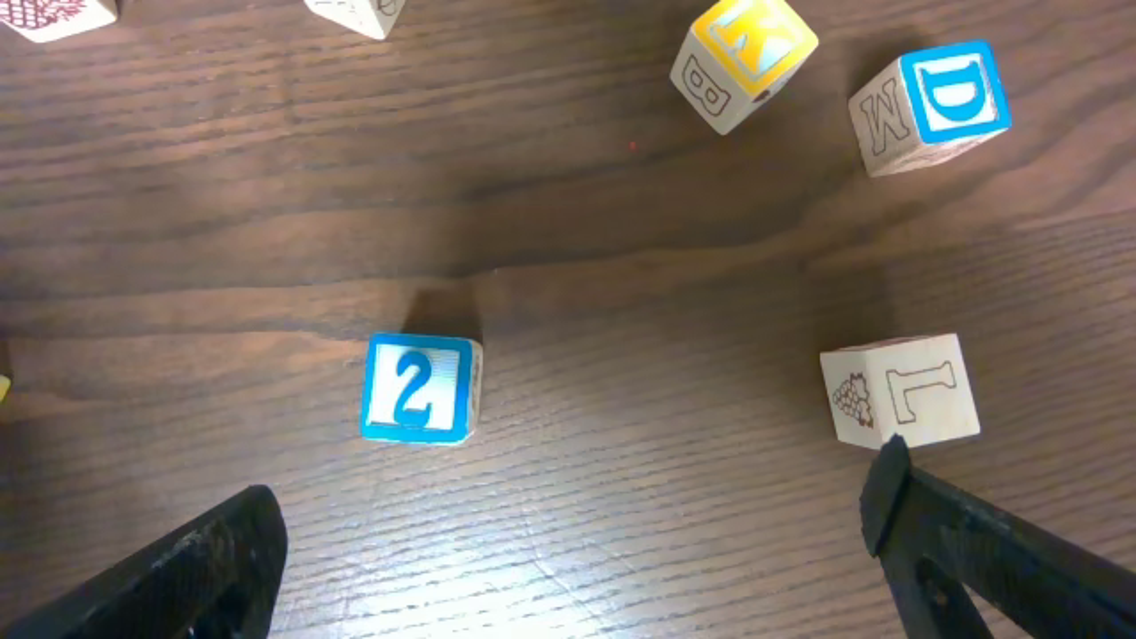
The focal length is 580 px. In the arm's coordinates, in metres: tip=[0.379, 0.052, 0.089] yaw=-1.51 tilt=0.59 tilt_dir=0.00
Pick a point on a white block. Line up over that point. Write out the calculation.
White block: pixel (897, 382)
Going straight down, the gripper lands at: (550, 468)
Gap right in the picture ≈ 0.101 m
Gap up in the picture ≈ 0.028 m
Picture right, in the arm's axes = (cos(yaw), sin(yaw)) = (cos(-1.51), sin(-1.51)) = (0.061, -0.998)
Picture up, in the arm's axes = (-sin(yaw), cos(yaw)) = (0.998, 0.061)
Move = gap right × picture right + gap up × picture up = 0.101 × (0.061, -0.998) + 0.028 × (0.998, 0.061) = (0.034, -0.099) m
New position = tip + move = (0.379, 0.052) + (0.034, -0.099) = (0.413, -0.047) m
Length of the move = √(0.034² + (-0.099)²) = 0.105 m
Lined up already (within 0.02 m)? 0.105 ≥ 0.02, so no
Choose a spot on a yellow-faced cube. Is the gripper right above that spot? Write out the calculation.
Yellow-faced cube: pixel (751, 41)
Going straight down, the gripper lands at: (550, 468)
Gap right in the picture ≈ 0.060 m
Gap up in the picture ≈ 0.133 m
Picture right, in the arm's axes = (cos(yaw), sin(yaw)) = (cos(-1.51), sin(-1.51)) = (0.061, -0.998)
Picture up, in the arm's axes = (-sin(yaw), cos(yaw)) = (0.998, 0.061)
Move = gap right × picture right + gap up × picture up = 0.060 × (0.061, -0.998) + 0.133 × (0.998, 0.061) = (0.136, -0.052) m
New position = tip + move = (0.379, 0.052) + (0.136, -0.052) = (0.515, 0.000) m
Length of the move = √(0.136² + (-0.052)²) = 0.146 m
Lined up (within 0.02 m)? 0.146 ≥ 0.02, so no
